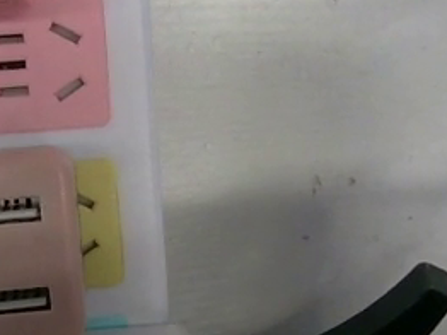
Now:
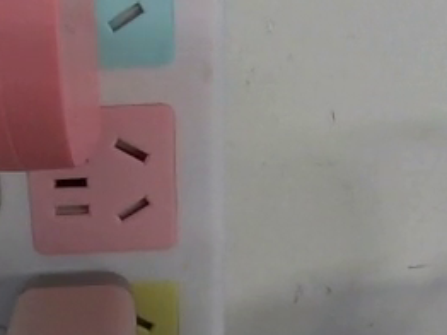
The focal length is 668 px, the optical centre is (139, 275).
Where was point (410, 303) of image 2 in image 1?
out of view
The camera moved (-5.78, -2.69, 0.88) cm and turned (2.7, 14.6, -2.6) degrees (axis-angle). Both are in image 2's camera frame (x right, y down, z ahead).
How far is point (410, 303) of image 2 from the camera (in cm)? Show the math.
Same point in image 1: out of view, so can't triangulate
Depth ≈ 28.1 cm
